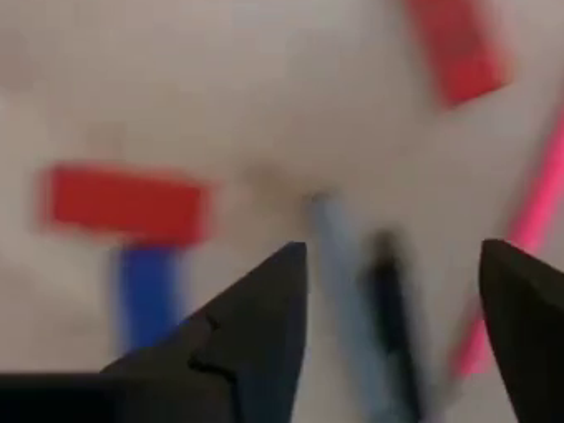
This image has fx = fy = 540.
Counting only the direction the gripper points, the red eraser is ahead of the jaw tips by 68 mm.
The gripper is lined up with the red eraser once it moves 22 mm right and 45 mm up.
